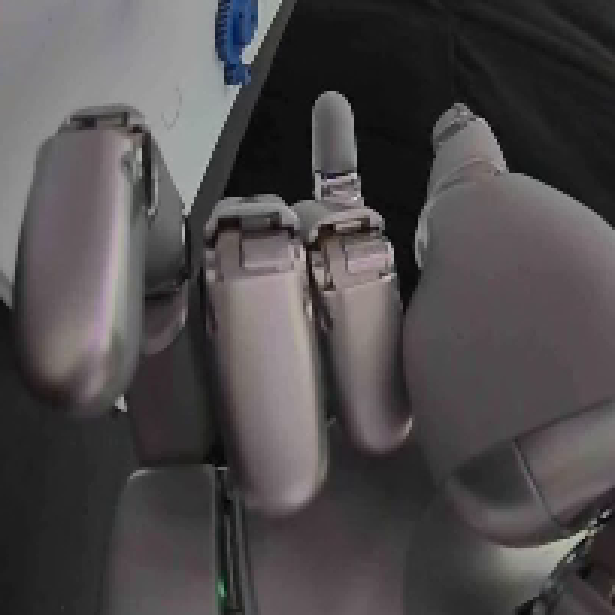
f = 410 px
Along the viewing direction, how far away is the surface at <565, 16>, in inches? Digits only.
38.8

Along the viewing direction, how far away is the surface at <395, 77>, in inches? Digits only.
31.1

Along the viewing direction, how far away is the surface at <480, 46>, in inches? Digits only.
34.2

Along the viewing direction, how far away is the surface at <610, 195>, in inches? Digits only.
29.3

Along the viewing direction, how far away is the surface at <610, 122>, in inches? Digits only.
32.6

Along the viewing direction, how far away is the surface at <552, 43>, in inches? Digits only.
36.3

